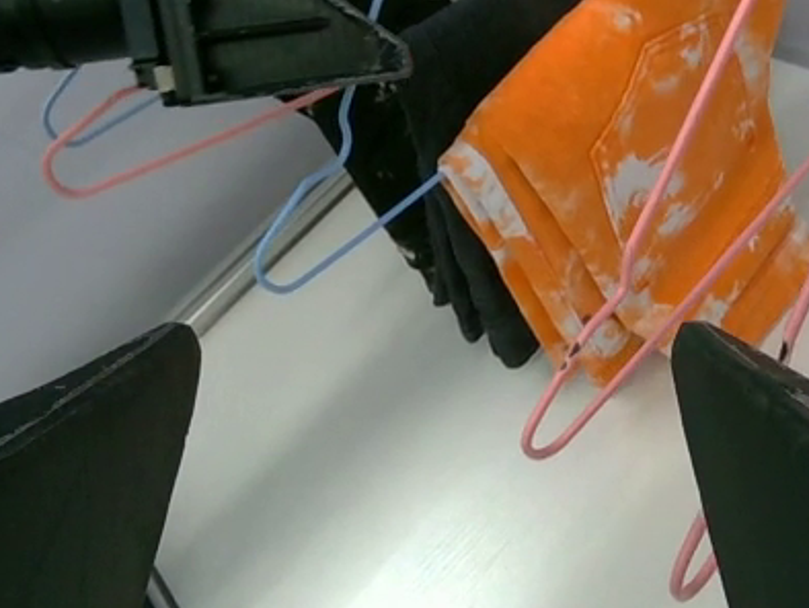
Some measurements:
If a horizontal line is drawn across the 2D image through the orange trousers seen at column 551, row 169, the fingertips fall below it.
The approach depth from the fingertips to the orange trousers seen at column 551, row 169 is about 22.3 centimeters.
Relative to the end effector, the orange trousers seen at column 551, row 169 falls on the right.
